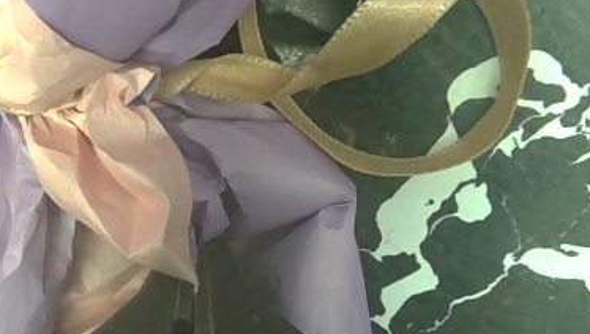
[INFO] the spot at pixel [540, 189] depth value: 136 millimeters
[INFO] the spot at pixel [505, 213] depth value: 139 millimeters
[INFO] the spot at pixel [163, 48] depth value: 103 millimeters
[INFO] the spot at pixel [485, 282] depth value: 145 millimeters
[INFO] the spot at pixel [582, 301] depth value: 142 millimeters
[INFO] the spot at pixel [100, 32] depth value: 90 millimeters
